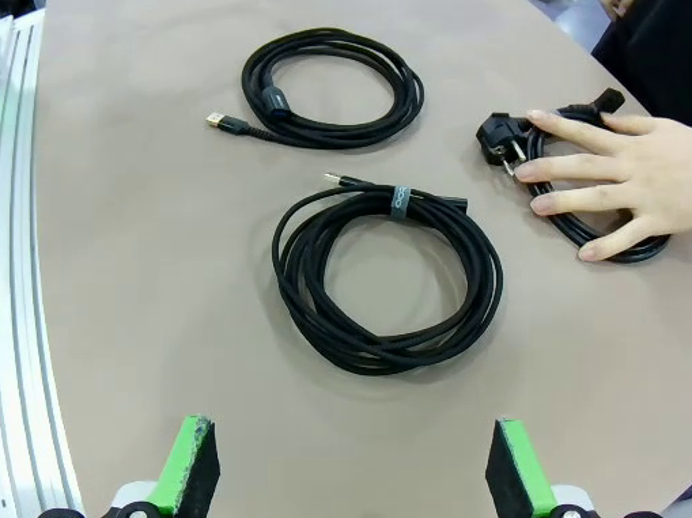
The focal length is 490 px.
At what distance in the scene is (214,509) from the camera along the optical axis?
23.8 centimetres

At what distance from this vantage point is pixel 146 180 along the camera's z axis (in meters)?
0.356

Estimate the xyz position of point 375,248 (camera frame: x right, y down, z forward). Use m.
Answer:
(0.020, -0.008, 0.334)

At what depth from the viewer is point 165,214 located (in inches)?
13.34

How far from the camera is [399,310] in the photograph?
0.309m

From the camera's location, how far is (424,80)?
1.434 feet

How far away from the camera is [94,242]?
32.3 cm

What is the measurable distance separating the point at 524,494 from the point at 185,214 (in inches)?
11.83

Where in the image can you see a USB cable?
[333, 84]

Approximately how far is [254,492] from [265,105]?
0.286 meters

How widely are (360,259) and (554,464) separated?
18.2 centimetres

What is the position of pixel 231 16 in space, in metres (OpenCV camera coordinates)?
(-0.123, -0.268, 0.486)

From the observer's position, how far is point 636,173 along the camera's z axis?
0.324 metres

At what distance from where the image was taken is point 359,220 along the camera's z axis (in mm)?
345

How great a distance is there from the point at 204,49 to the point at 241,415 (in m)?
0.362

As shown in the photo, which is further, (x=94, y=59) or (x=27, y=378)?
(x=94, y=59)

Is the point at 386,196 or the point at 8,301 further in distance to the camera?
the point at 8,301

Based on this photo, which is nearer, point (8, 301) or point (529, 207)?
point (529, 207)
